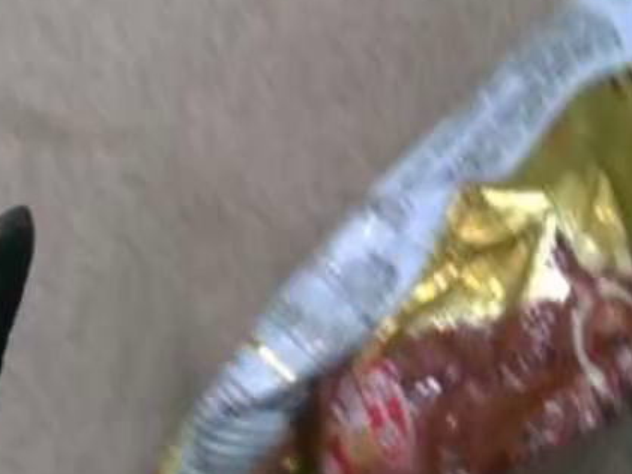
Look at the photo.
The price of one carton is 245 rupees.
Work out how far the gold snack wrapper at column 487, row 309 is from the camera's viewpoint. 16.5 centimeters
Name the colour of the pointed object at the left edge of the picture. The pointed object at the left edge is black.
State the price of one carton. 245 rupees
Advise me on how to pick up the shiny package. Grip it gently by its flattened edge so that the thin packaging and whatever is inside don't get crushed.
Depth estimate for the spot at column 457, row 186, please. 17.4 centimeters
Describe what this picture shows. A blurry close-up shows a shiny gold, reddish-brown and whitish package on a plain greyish-beige surface, with a dark tip poking in at the left edge.
